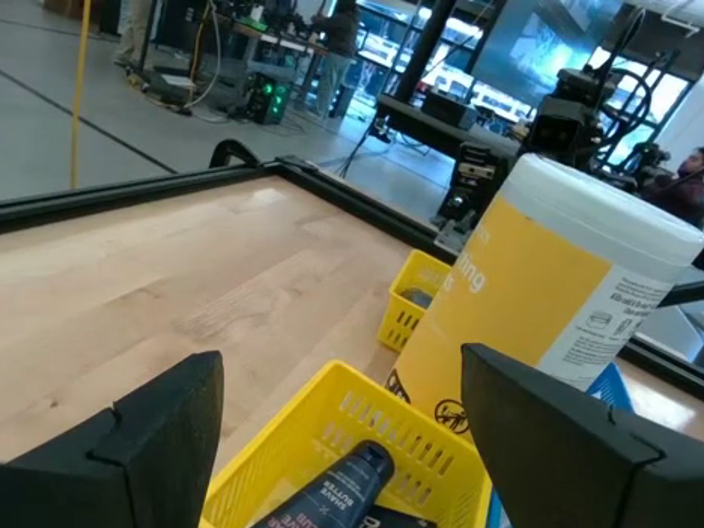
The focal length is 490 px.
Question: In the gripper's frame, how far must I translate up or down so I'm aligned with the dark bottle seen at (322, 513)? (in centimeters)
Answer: Go 15.0 cm down.

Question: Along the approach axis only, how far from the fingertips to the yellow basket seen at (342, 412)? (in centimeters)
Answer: 17.0 cm from the fingertips.

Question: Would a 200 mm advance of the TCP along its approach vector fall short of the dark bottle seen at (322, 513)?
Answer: no

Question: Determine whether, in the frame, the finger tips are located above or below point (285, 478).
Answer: The finger tips appear above point (285, 478) in the frame.

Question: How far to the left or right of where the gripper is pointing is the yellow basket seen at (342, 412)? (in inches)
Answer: From here, 0.8 in right.

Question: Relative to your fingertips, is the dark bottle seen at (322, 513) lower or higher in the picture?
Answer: In the picture, the dark bottle seen at (322, 513) appears lower than the fingertips.

